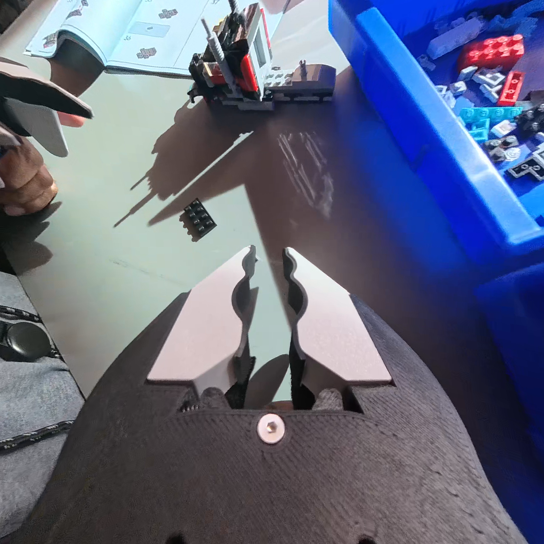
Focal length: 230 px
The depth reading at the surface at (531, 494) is 11.3 cm.
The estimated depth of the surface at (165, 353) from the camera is 7.0 cm.
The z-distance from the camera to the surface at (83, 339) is 19.4 cm.
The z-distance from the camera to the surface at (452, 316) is 13.8 cm.
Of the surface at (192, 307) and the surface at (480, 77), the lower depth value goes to the surface at (192, 307).
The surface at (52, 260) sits 22.3 cm from the camera.
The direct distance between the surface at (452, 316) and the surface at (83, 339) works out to 27.7 cm.
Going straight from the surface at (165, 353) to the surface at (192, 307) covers 2.1 cm.
